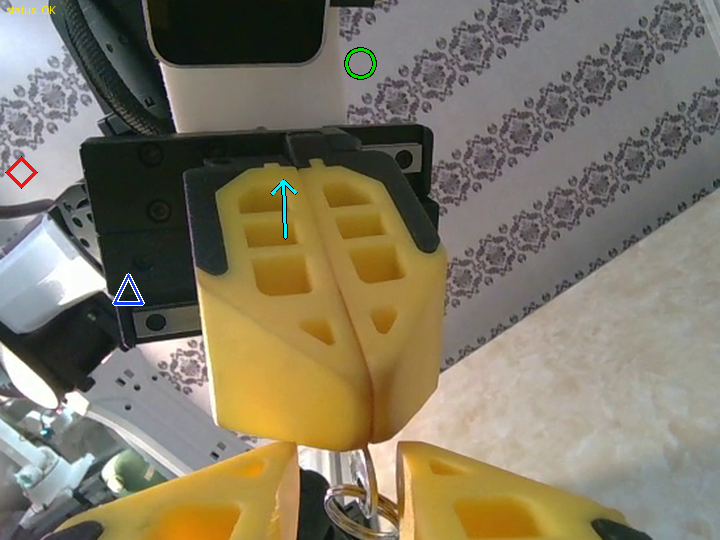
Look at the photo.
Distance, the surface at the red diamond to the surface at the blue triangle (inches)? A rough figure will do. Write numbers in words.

twenty-six inches

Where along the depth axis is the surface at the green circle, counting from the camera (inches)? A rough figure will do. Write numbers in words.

twenty-seven inches

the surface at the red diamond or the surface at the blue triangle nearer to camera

the surface at the blue triangle

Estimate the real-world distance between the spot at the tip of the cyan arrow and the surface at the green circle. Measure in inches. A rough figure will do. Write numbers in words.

twenty-four inches

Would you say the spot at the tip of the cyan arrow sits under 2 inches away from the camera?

no

